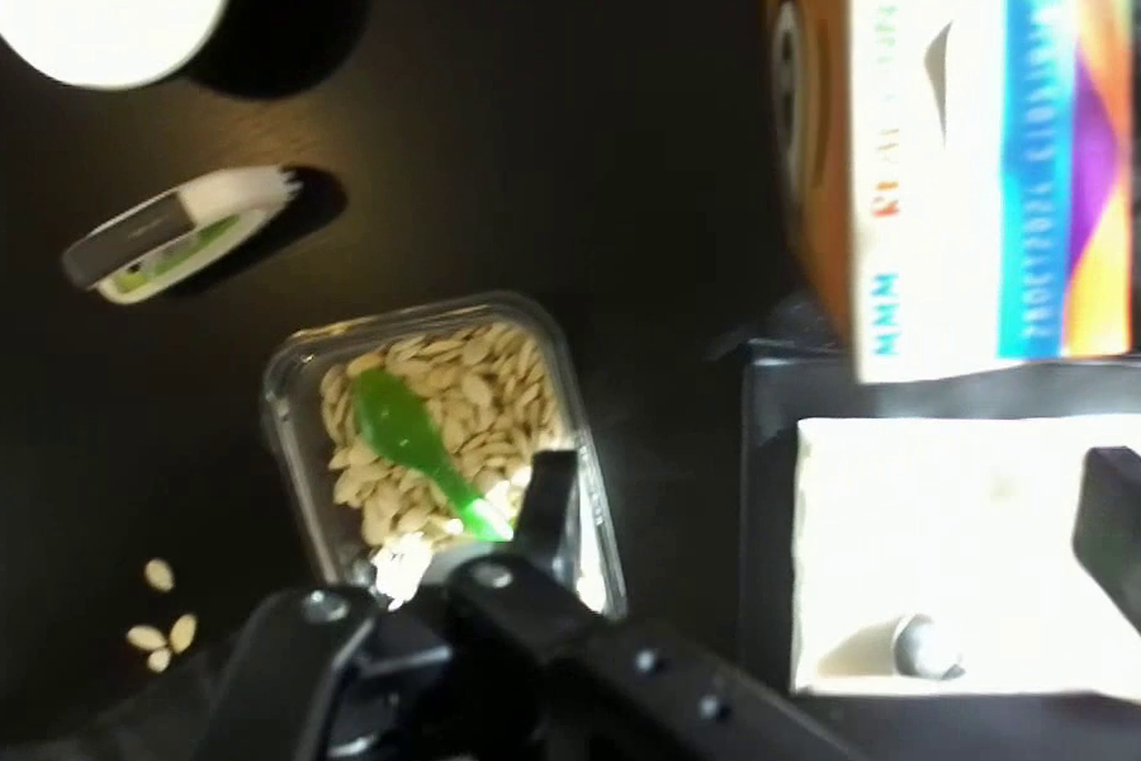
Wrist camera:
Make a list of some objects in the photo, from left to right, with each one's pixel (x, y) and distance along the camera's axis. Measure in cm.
1. white correction tape dispenser: [167, 239]; 40.9 cm
2. small silver metal object: [922, 647]; 38.0 cm

